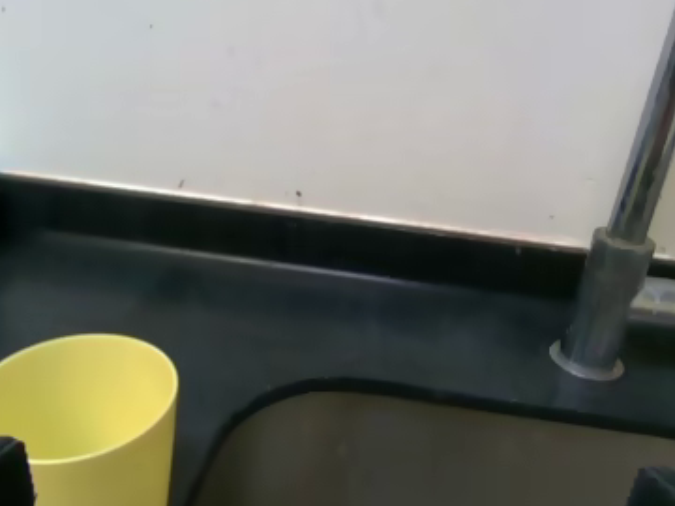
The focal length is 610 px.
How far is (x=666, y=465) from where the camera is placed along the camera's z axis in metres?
0.342

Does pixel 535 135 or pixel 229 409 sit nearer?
pixel 229 409

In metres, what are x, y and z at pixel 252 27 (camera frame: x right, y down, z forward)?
(-0.059, -0.155, 0.423)

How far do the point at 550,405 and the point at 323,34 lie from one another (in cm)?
27.8

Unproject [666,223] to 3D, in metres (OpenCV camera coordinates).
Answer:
(0.236, -0.021, 0.441)

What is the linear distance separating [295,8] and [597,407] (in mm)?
315

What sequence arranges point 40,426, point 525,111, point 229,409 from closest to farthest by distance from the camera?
point 40,426 < point 229,409 < point 525,111

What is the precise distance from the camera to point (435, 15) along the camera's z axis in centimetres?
40.5

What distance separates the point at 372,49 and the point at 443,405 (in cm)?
23.8

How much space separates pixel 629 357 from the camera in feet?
1.287

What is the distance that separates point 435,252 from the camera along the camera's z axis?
1.475 feet

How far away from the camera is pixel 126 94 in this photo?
17.78 inches

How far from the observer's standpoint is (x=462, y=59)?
41.4 cm

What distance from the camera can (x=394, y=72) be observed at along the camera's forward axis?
422 mm

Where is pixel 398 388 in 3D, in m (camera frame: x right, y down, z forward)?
(0.035, 0.078, 0.351)

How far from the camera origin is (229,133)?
17.86 inches

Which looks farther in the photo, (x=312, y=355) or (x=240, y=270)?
(x=240, y=270)

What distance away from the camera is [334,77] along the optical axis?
0.428 m

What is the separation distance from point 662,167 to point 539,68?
0.376 feet

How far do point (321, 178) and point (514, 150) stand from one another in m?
0.139

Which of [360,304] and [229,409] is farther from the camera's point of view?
[360,304]

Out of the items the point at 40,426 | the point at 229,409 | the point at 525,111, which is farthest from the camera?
the point at 525,111

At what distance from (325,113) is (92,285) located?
20.4cm
